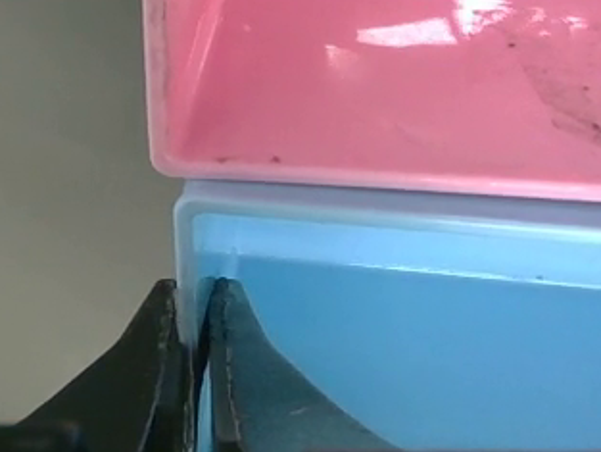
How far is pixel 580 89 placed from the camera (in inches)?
5.57

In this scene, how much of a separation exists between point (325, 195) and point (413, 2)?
60mm

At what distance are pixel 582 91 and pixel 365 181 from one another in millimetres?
48

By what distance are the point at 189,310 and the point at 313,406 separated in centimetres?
4.2

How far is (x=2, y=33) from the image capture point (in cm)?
18.8

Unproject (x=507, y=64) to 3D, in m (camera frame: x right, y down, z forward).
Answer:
(0.038, -0.030, 0.146)

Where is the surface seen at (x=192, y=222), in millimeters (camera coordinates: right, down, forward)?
(-17, -1, 120)

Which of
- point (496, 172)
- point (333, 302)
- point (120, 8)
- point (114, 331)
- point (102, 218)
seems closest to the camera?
point (496, 172)

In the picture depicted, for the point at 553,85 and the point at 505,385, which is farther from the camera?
the point at 505,385

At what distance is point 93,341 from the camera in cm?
24.0

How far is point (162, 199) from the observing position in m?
0.209

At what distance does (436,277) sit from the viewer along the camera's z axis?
16.8cm

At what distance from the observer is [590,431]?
16.9 cm

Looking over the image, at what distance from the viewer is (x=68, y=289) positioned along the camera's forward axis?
231 mm

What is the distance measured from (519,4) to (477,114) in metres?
0.041

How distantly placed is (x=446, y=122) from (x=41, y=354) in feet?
0.567

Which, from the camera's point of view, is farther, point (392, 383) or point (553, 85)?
point (392, 383)

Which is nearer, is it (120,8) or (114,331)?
(120,8)

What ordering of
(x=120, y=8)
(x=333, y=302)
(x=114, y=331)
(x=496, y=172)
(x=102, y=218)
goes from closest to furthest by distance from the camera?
1. (x=496, y=172)
2. (x=333, y=302)
3. (x=120, y=8)
4. (x=102, y=218)
5. (x=114, y=331)

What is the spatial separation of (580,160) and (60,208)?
145 mm

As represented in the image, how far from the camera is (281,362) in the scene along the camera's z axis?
0.102 m

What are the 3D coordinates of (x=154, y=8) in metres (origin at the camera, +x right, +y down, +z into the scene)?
(-0.022, -0.032, 0.109)

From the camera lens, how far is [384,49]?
0.485 ft
